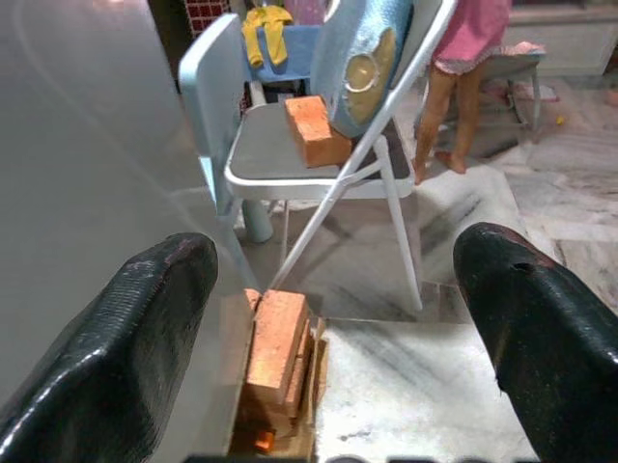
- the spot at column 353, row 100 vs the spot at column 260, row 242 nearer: The spot at column 353, row 100.
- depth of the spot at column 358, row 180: 29.0 inches.
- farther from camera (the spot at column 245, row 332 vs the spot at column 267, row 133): The spot at column 267, row 133.
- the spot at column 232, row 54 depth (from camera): 33.0 inches.
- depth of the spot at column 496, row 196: 51.1 inches.
